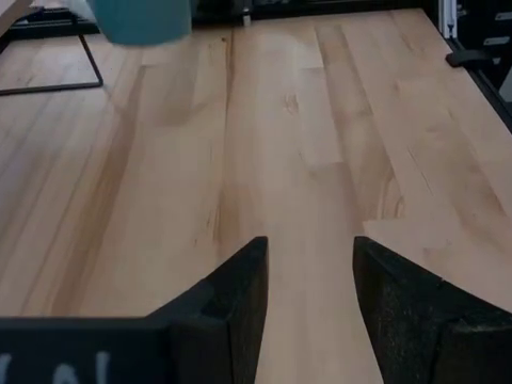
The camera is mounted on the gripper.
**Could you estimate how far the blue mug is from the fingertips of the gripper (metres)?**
From the end effector fingertips to the blue mug it is 0.270 meters.

